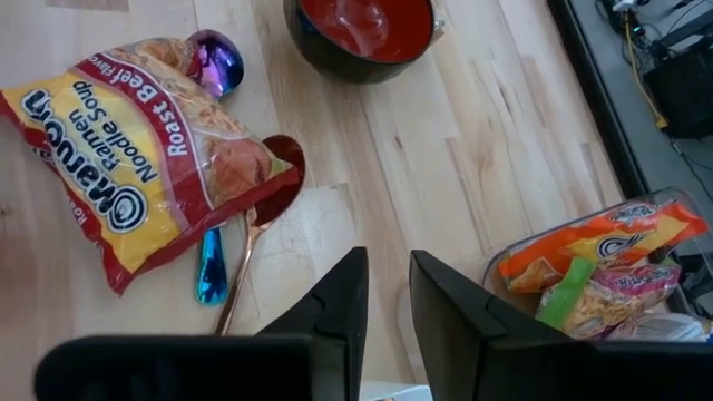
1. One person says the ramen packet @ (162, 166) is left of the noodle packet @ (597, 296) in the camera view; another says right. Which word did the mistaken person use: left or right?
Right
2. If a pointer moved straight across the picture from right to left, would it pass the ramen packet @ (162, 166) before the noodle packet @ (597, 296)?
No
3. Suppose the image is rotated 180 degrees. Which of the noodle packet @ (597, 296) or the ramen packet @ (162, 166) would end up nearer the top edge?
The noodle packet
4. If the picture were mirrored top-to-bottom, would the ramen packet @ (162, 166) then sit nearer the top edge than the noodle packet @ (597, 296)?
No
